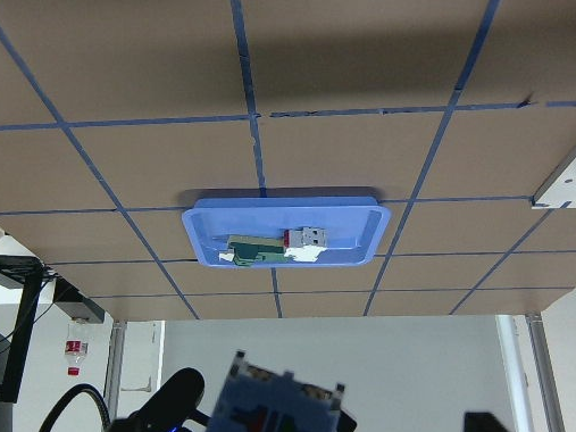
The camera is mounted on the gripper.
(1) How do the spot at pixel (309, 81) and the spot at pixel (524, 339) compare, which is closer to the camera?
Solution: The spot at pixel (309, 81)
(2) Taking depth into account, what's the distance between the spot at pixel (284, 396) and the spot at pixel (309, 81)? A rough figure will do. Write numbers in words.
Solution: Fifty-one centimetres
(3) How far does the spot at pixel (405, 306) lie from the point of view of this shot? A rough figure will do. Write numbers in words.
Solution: One hundred forty-two centimetres
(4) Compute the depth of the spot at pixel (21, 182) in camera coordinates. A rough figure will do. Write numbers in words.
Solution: Seventy-seven centimetres
